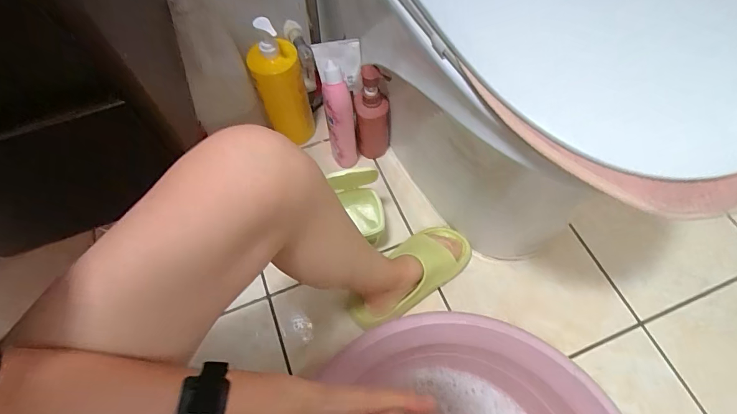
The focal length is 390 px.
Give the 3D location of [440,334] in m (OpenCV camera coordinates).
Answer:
(0.101, 0.179, 0.547)

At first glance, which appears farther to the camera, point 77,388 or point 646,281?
point 646,281

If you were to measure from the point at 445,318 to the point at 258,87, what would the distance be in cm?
53.3

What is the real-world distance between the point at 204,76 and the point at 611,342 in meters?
0.893

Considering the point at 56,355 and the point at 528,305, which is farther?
the point at 528,305

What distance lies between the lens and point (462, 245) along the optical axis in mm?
752

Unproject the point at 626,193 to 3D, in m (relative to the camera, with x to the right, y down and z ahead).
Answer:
(0.239, -0.012, 0.363)

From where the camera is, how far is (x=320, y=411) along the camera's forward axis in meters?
0.329

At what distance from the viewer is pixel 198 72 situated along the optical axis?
736mm

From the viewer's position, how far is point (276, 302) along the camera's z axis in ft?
2.477

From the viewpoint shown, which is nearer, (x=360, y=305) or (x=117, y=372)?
(x=117, y=372)

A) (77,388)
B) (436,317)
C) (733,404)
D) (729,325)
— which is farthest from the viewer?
(729,325)

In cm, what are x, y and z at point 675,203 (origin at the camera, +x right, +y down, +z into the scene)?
(28.2, -0.3, 35.9)

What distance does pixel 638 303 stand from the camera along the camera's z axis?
0.727 meters

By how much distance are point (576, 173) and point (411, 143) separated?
0.509m

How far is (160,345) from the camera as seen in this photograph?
32.6 centimetres

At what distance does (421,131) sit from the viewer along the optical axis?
0.813 m

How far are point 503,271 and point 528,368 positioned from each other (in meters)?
0.245

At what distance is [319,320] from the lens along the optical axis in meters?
0.809

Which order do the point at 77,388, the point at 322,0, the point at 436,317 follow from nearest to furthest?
the point at 77,388 < the point at 436,317 < the point at 322,0

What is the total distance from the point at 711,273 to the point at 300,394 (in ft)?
2.722

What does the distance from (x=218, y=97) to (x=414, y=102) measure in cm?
38.8

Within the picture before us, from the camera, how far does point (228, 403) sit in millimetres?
314
